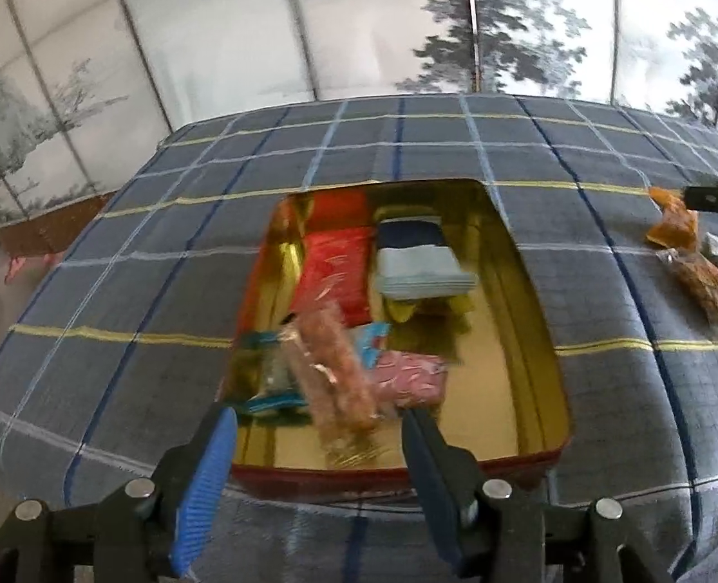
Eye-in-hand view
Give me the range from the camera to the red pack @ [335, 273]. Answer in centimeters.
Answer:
I'd say 29.8 centimeters.
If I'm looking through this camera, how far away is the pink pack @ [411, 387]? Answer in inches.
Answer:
8.3 inches or so.
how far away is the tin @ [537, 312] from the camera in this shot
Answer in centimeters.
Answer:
21.1 centimeters.
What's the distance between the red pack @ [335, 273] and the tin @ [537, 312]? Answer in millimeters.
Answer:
roughly 151 millimeters
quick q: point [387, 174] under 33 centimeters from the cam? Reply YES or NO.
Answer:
NO
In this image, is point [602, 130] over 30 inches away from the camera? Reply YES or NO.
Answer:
NO
